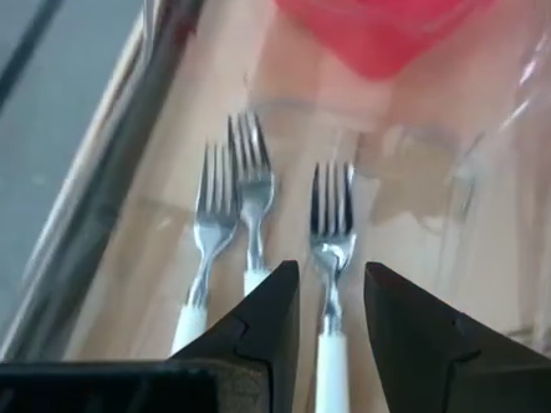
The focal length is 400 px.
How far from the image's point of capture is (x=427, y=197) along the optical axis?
0.219 meters

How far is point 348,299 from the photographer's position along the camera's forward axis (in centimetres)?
20.8

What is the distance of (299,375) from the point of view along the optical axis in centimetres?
19.9

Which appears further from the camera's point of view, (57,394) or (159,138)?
(159,138)

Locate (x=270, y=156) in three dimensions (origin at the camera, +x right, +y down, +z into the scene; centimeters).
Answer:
(-0.3, -3.0, 23.9)

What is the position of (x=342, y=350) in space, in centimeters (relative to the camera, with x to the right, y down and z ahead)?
(3.3, 7.1, 19.7)

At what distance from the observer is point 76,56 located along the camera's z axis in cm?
138.2

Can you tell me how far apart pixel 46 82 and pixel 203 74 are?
1348 millimetres

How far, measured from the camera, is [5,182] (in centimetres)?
126.3

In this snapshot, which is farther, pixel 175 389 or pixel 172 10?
pixel 172 10

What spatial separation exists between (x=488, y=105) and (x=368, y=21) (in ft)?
0.282

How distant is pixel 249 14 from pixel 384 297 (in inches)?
9.71

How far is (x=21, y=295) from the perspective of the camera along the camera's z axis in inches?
8.58

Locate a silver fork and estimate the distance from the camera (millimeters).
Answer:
(330, 246), 217 millimeters

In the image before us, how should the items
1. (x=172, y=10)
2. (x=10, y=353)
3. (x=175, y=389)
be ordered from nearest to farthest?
(x=175, y=389) → (x=10, y=353) → (x=172, y=10)

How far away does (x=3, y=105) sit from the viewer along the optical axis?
4.463 ft

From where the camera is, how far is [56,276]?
22.0 centimetres

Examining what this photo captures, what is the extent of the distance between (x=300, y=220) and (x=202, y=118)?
9.2 centimetres
